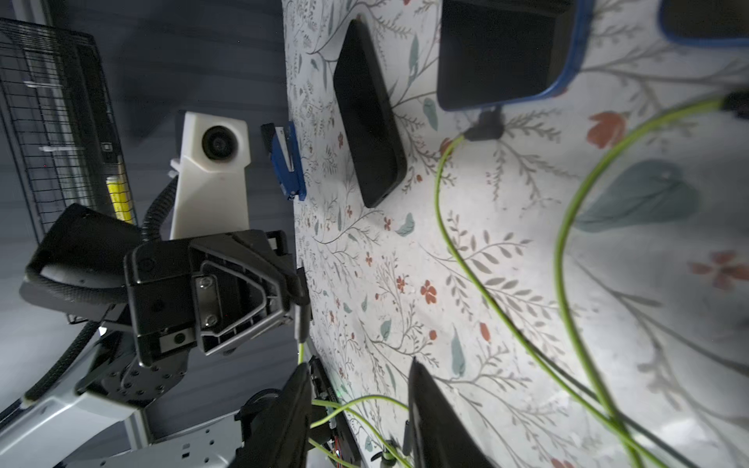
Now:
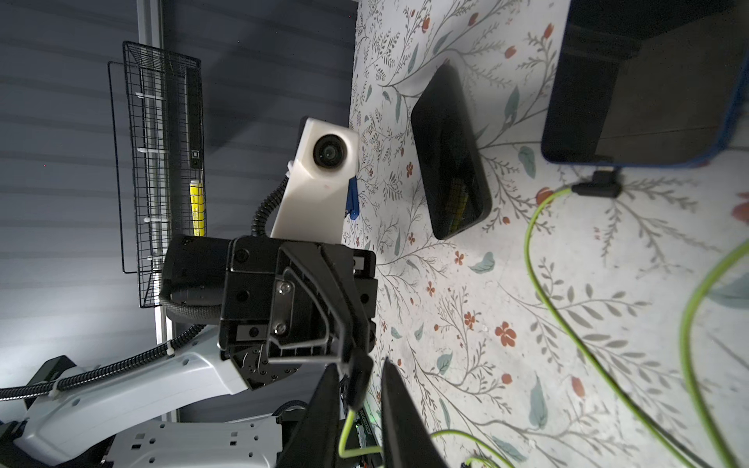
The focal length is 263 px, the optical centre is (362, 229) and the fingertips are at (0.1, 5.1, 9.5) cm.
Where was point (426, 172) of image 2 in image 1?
[351, 139]
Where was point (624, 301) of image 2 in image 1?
[512, 242]
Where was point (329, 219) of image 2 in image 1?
[232, 210]
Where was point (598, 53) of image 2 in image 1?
out of view
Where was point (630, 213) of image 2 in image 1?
[511, 152]
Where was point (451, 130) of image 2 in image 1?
[365, 91]
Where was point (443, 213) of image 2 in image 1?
[367, 180]
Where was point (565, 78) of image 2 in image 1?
[449, 17]
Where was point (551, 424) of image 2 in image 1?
[468, 370]
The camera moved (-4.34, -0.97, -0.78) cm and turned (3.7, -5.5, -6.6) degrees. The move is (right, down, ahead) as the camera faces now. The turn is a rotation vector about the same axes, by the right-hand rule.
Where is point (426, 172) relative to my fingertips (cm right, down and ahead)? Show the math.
Match in image 1: (351, 139)
Lens distortion: small
Without the rotation = (351, 139) rotated by (-3.7, 5.5, 6.6) degrees = (385, 158)
Shift in x = 385 - 426 = -41 px
Pixels from centre = 385 - 362 = 23 px
Depth = (focal length × move right - pixels from centre × move ahead) / shift = (263 × (-4.34) - 23 × (-0.78)) / (-41) = (-1141.42 - (-17.94)) / (-41) = -1123.48 / (-41) = 27.4 cm
Right of the camera ≈ 6.7 cm
Down from the camera ≈ -5.6 cm
From the fingertips = (right, down, depth) - fingertips = (6.7, -5.6, 27.4) - (0.1, 5.1, 9.5) = (6.6, -10.7, 17.9) cm
Would the fingertips close on that exact spot? no
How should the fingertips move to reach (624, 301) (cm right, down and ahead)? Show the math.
Match in image 1: (512, 242)
Lens distortion: small
Without the rotation = (512, 242) rotated by (-3.7, 5.5, 6.6) degrees = (545, 280)
Shift in x = 545 - 624 = -79 px
Pixels from centre = 545 - 362 = 183 px
Depth = (focal length × move right - pixels from centre × move ahead) / shift = (263 × (-4.34) - 183 × (-0.78)) / (-79) = (-1141.42 - (-142.74)) / (-79) = -998.68 / (-79) = 12.6 cm
Right of the camera ≈ 12.6 cm
Down from the camera ≈ 3.2 cm
From the fingertips = (right, down, depth) - fingertips = (12.6, 3.2, 12.6) - (0.1, 5.1, 9.5) = (12.5, -1.9, 3.1) cm
Would the fingertips close on that exact spot? no
